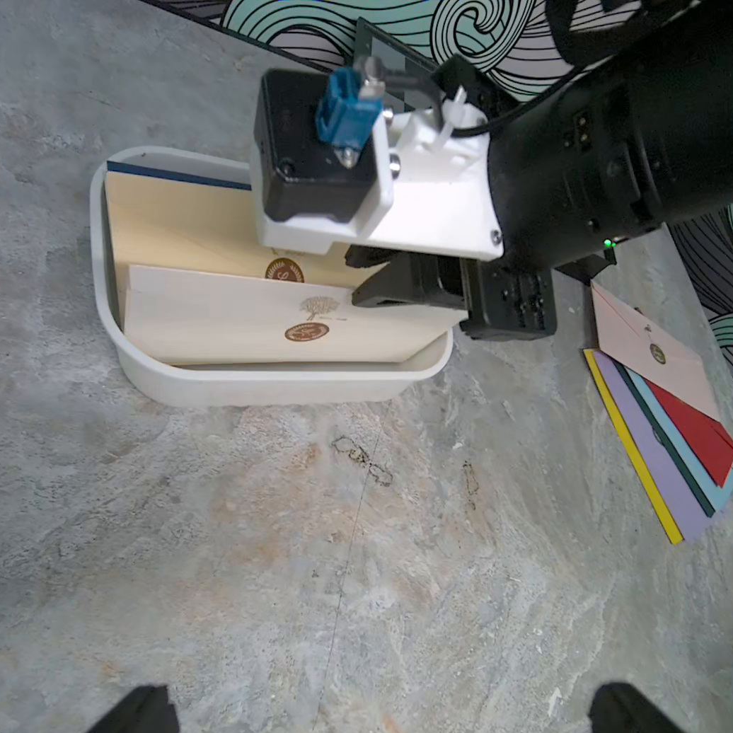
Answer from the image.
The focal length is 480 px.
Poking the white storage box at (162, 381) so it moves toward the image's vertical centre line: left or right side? left
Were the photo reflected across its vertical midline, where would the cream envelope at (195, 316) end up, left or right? right
